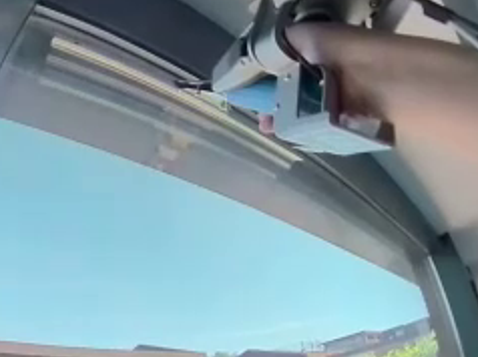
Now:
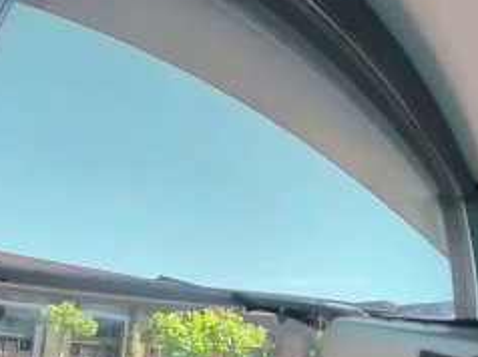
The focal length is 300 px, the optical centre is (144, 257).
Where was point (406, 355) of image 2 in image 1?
moved
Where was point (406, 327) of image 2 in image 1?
moved
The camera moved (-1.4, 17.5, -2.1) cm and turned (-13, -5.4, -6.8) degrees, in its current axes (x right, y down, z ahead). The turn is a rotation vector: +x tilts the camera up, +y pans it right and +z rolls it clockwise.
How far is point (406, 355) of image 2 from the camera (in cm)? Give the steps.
Match in image 1: it moved, so can't triangulate
Estimated depth ≈ 7.9 cm
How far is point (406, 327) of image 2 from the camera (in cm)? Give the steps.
Match in image 1: it moved, so can't triangulate
Estimated depth ≈ 8.6 cm
